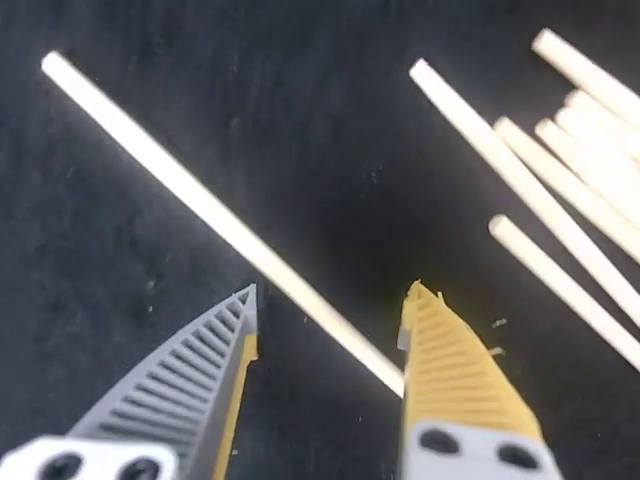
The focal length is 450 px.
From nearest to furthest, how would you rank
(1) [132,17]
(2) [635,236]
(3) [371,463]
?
(1) [132,17]
(2) [635,236]
(3) [371,463]

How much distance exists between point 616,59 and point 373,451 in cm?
13.2

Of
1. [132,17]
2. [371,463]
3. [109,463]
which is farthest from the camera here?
[371,463]

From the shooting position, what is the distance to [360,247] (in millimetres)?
122

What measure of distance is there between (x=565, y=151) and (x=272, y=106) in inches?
2.94

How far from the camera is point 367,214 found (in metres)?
0.119

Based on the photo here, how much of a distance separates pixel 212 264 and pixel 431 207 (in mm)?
60

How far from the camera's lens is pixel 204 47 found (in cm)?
10.3

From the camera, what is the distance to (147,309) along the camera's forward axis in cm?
12.6

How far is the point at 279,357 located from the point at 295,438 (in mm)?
32

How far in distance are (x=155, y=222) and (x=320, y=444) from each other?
8.9 cm

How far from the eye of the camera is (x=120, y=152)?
11.0 cm

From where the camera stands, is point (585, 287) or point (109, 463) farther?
point (585, 287)

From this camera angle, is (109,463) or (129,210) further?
(129,210)

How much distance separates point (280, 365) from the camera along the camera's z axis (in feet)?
0.445

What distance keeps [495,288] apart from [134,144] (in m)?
0.104

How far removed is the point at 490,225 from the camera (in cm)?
12.2

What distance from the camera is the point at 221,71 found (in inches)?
4.12

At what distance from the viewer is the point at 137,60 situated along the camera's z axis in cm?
10.3

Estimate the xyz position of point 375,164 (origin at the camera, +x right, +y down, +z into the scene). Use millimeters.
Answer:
(17, -17, 114)

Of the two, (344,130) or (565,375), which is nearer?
(344,130)

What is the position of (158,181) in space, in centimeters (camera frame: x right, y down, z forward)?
(-3.7, -1.3, 11.3)

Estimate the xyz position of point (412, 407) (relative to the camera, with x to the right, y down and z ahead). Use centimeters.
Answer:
(2.0, 3.3, 8.8)
